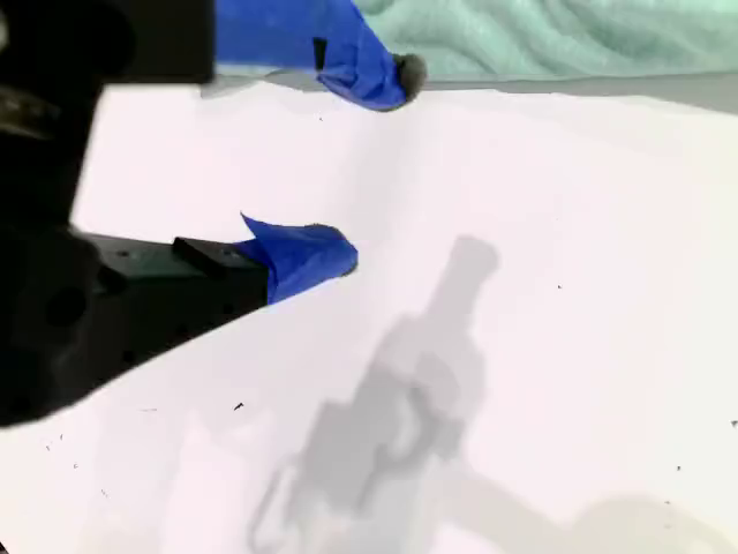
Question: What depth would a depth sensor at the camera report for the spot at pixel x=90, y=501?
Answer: The camera is 228 mm from the spot at pixel x=90, y=501.

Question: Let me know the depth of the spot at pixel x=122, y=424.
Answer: The spot at pixel x=122, y=424 sits about 225 mm away.

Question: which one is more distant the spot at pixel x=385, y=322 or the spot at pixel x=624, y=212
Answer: The spot at pixel x=385, y=322 is further.

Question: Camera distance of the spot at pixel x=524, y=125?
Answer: About 151 mm.

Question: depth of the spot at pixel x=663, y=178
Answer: It's about 127 mm away.

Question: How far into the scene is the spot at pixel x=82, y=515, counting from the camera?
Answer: About 230 mm from the camera.

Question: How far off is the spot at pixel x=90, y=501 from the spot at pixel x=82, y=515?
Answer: 9 mm

